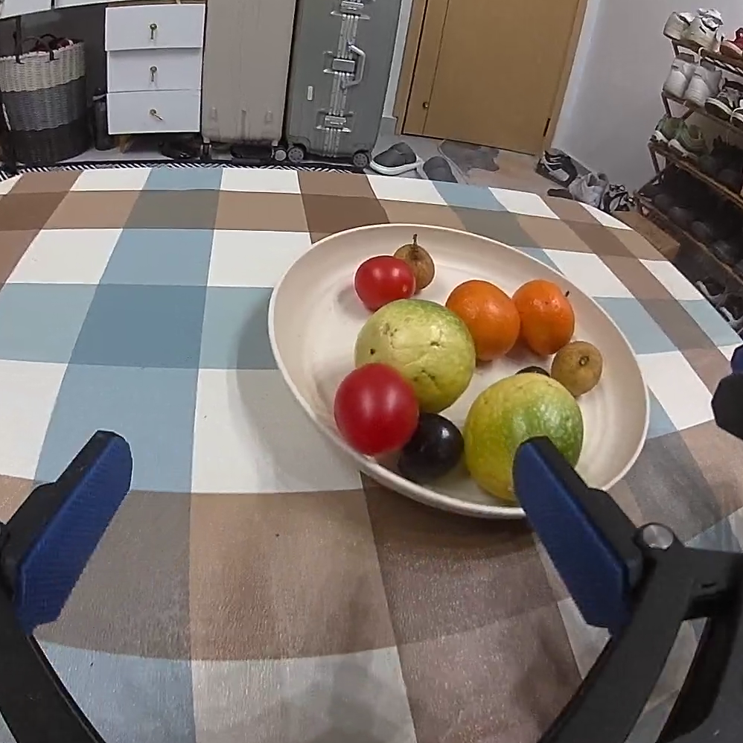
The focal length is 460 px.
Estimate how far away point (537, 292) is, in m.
0.22
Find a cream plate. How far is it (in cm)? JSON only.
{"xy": [319, 316], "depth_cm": 23.7}
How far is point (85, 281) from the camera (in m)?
0.25
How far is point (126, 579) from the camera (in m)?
0.12
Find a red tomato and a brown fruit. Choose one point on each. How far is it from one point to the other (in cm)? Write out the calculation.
Red tomato: at (377, 413), depth ≈ 14.2 cm
Brown fruit: at (414, 254), depth ≈ 25.7 cm
Difference across the image ≈ 7.2 cm
Depth difference = 25.7 - 14.2 = 11.5 cm
Distance = √(difference across the image² + depth difference²) = √(7.2² + 11.5²) = 13.6 cm
